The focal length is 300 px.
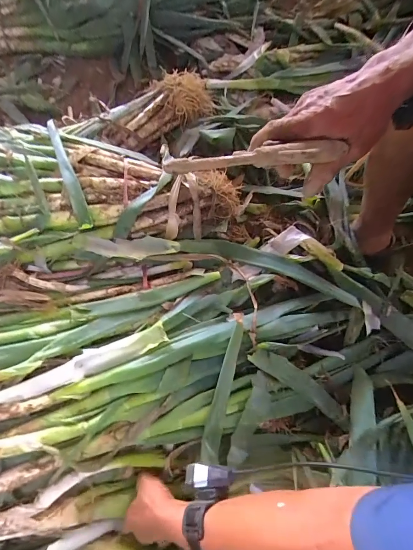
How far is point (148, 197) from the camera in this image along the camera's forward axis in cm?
63.4

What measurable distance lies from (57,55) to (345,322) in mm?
1331

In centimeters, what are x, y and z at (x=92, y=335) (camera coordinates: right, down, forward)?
(-20.9, 11.0, 54.2)

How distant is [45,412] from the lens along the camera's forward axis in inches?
19.47

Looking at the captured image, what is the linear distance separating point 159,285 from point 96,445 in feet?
0.993

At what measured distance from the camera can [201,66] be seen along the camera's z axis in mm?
977

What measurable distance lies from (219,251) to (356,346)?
0.360 meters

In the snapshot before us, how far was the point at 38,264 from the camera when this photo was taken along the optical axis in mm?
634

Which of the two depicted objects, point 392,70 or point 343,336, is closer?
point 392,70

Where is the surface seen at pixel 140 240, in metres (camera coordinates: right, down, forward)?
(-0.142, -0.073, 0.635)

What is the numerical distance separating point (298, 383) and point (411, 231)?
54.7 centimetres

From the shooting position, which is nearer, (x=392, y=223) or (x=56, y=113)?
(x=392, y=223)

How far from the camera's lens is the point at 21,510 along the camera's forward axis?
0.457 meters

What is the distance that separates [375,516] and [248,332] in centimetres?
32.9

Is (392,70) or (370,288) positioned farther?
(370,288)

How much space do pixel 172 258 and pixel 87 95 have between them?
2.607 feet

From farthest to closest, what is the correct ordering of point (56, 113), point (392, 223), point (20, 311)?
point (56, 113), point (392, 223), point (20, 311)

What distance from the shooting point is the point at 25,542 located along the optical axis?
1.655ft

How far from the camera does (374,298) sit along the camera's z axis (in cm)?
64.8

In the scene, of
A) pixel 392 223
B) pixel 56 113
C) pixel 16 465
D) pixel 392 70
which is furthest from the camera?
pixel 56 113

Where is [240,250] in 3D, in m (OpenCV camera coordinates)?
(0.073, -0.052, 0.643)

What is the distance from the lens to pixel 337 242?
661 millimetres

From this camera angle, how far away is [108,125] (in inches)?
28.74
